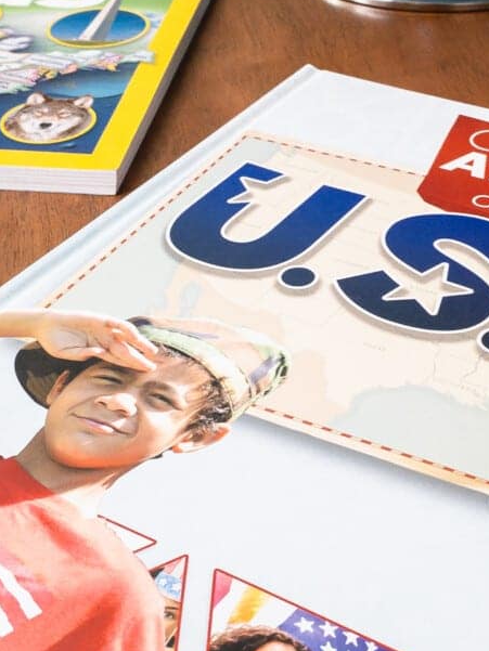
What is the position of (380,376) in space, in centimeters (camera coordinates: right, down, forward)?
(5, 2, 43)

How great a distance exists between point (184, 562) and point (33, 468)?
0.24 ft

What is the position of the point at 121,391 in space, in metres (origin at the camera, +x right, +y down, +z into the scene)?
(-0.05, 0.03, 0.42)

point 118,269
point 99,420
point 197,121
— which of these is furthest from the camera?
point 197,121

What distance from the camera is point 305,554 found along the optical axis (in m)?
0.35

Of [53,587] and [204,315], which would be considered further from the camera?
[204,315]

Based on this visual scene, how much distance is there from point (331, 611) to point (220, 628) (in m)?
0.03

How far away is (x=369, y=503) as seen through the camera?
370 millimetres

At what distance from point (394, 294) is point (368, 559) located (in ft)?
0.50

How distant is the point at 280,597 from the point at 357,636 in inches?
1.1

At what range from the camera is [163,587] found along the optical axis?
344mm

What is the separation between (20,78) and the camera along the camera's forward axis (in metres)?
0.65

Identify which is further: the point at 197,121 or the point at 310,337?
the point at 197,121

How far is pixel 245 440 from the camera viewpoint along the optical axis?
0.40 metres

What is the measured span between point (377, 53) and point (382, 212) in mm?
209

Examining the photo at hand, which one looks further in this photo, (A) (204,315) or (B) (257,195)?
(B) (257,195)

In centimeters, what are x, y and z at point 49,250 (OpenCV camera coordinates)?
(-9, -4, 53)

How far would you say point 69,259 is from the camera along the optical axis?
0.51 metres

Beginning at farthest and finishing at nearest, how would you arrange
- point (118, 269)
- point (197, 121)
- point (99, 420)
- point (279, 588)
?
point (197, 121) → point (118, 269) → point (99, 420) → point (279, 588)

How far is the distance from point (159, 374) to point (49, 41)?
338 millimetres

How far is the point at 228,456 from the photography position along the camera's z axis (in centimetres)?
39

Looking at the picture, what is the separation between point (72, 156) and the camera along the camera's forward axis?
0.58m

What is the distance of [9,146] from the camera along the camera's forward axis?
23.4 inches
